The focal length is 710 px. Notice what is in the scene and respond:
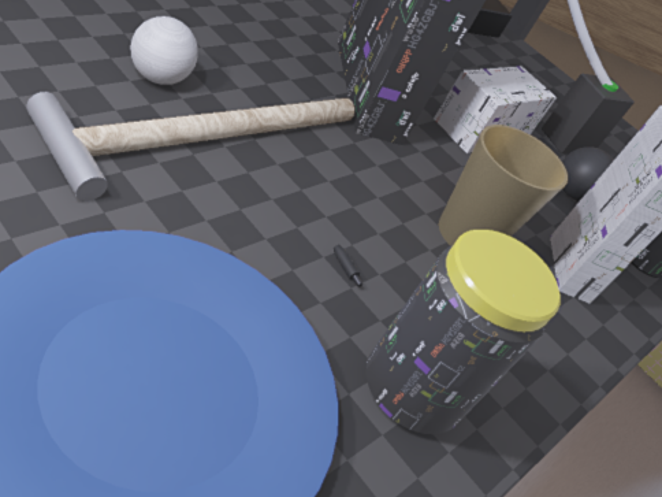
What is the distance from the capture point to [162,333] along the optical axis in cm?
50.9

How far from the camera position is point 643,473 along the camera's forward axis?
68.60 inches

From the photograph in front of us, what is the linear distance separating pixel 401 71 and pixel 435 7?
0.077 meters

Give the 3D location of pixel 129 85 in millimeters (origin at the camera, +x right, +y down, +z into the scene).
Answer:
(-203, -164, 697)

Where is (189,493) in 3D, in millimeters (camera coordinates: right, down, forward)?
(-87, 150, 437)

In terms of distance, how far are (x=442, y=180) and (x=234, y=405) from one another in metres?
0.404

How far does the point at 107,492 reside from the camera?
41.8 cm

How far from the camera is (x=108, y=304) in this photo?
0.508 m

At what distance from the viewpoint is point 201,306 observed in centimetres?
53.8

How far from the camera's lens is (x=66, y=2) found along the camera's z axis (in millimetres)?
755

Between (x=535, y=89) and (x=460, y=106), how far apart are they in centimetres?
10.4

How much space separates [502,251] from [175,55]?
0.379 m

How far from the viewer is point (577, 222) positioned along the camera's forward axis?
0.747 metres

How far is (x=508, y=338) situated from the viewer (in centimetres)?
45.8

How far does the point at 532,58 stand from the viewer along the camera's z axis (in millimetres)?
1141

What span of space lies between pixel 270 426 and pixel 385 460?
0.294ft

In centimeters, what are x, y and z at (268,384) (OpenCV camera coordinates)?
(-4.5, 9.8, 51.2)
